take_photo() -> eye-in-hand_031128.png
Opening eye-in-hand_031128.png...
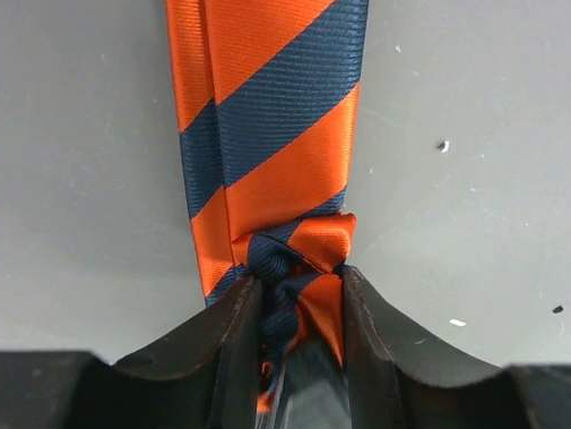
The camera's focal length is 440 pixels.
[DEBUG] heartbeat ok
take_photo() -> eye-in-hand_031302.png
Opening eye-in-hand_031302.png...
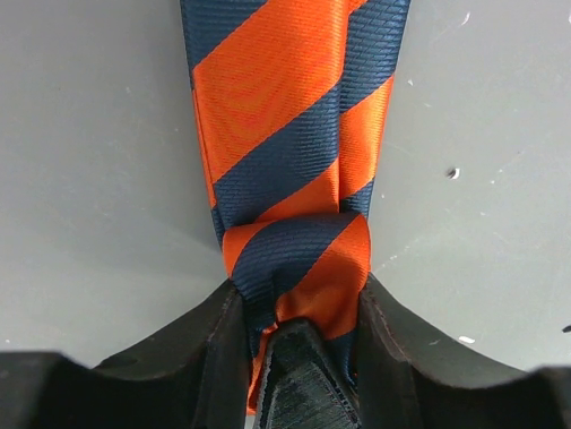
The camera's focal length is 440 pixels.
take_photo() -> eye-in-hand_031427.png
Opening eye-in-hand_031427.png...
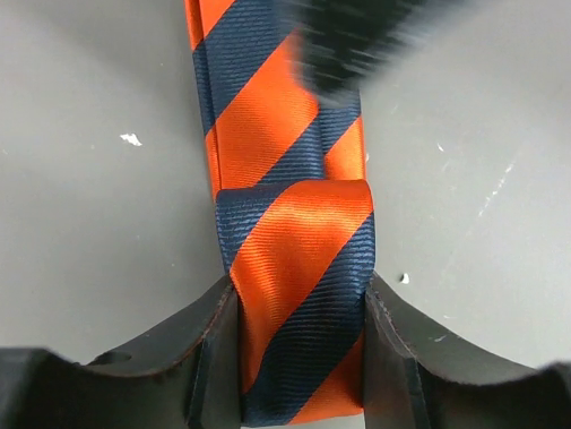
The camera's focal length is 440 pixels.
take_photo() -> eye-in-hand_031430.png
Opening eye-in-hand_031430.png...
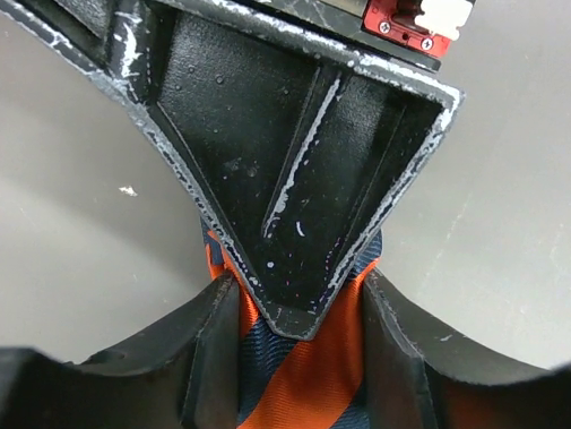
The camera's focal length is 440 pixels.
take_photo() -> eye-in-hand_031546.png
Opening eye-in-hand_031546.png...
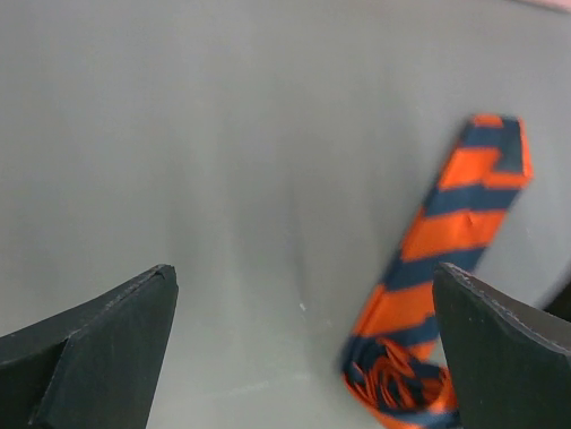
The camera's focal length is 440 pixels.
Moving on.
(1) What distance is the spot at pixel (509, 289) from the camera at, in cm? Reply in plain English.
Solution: The spot at pixel (509, 289) has a depth from the camera of 33.2 centimeters.
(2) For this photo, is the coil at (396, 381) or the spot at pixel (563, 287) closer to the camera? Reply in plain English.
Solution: The nearer to the camera, of the coil at (396, 381) and the spot at pixel (563, 287), is the spot at pixel (563, 287).
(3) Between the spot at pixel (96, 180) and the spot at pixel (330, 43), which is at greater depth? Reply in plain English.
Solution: Comparing the spot at pixel (330, 43) and the spot at pixel (96, 180), the more distant object is the spot at pixel (330, 43).
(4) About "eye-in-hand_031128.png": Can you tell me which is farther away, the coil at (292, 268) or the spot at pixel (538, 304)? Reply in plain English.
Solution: Of the coil at (292, 268) and the spot at pixel (538, 304), the one farther from the camera is the spot at pixel (538, 304).
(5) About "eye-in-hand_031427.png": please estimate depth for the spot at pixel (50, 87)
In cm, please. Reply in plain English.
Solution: Seen from the camera, the spot at pixel (50, 87) lies at a depth of 15.0 centimeters.
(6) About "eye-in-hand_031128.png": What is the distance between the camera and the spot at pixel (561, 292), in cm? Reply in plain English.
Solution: From where the picture was taken, the spot at pixel (561, 292) is about 17.9 centimeters away.
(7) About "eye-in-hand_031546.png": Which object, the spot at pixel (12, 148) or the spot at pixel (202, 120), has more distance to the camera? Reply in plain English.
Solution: Looking at the spot at pixel (12, 148) and the spot at pixel (202, 120), the one further back is the spot at pixel (202, 120).
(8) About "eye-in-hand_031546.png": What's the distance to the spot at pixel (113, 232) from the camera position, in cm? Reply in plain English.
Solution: The spot at pixel (113, 232) appears at a camera distance of 23.6 centimeters.
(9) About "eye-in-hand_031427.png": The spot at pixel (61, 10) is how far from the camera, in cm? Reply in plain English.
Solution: The depth of the spot at pixel (61, 10) is 14.9 centimeters.
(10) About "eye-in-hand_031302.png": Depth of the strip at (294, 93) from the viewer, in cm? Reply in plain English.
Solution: The distance from the camera to the strip at (294, 93) is 10.1 centimeters.
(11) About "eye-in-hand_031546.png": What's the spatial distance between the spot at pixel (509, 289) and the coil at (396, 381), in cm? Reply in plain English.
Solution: As the crow flies, the spot at pixel (509, 289) to the coil at (396, 381) is 14.3 centimeters.
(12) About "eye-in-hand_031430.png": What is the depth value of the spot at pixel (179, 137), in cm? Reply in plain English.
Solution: The depth at the spot at pixel (179, 137) is 9.5 centimeters.
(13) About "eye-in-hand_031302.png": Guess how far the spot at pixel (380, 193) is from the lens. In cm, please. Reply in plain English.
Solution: From where the picture was taken, the spot at pixel (380, 193) is about 13.5 centimeters away.
